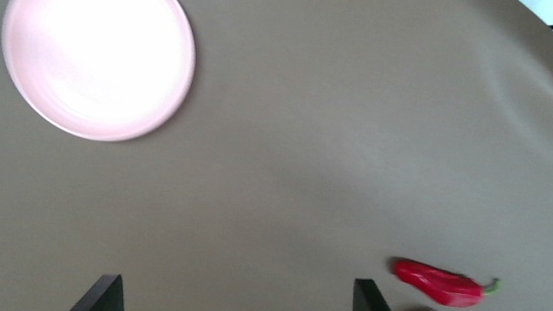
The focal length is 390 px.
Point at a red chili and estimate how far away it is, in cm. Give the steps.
Position in the image: (449, 289)
Edge pixels: (440, 303), (447, 271)
Apparent size = √((447 - 440)² + (303 - 271)²) = 33 px
True size ≈ 4.5 cm
Distance = focal length · true size / apparent size = 390 · 4.5 / 33 = 53.2 cm
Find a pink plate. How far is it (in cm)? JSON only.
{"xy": [100, 52], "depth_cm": 44.5}
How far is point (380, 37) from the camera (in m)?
0.489
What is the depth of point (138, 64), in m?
0.453
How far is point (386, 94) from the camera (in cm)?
50.5
